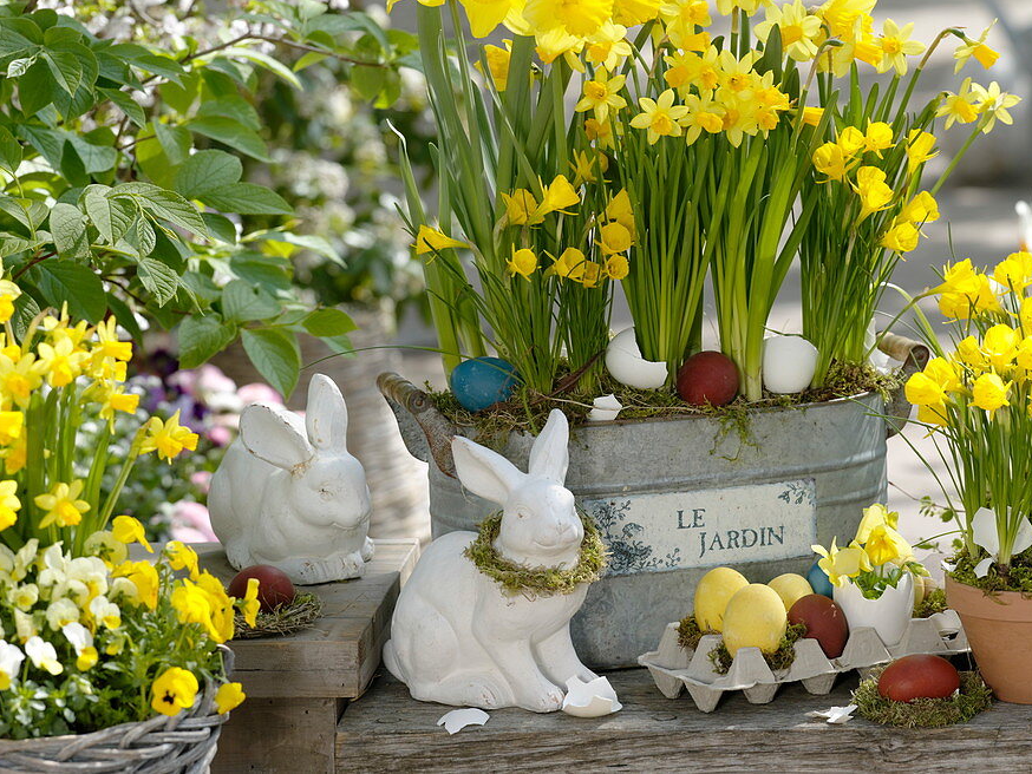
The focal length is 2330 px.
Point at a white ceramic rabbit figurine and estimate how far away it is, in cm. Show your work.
Pixel: (475, 607)
Endpoints: (462, 706), (553, 412)
Size in pixels = sqrt((553 - 462)^2 + (706 - 412)^2) = 308 px
True size: about 22.9 cm
Distance = focal length * true size / size in pixels = 2330 * 22.9 / 308 = 173.2 cm
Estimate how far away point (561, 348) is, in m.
1.87
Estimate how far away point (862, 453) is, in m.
1.84
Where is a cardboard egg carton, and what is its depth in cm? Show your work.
Pixel: (803, 667)
Endpoints: (653, 677), (965, 638)
Size in pixels = sqrt((965 - 653)^2 + (677 - 638)^2) = 314 px
True size: about 23.5 cm
Distance = focal length * true size / size in pixels = 2330 * 23.5 / 314 = 174.4 cm
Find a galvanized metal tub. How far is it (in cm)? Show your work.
Pixel: (683, 500)
Endpoints: (433, 512), (886, 489)
Size in pixels = sqrt((886 - 433)^2 + (512 - 489)^2) = 454 px
True size: about 35.2 cm
Distance = focal length * true size / size in pixels = 2330 * 35.2 / 454 = 180.7 cm
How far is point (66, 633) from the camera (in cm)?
150.3
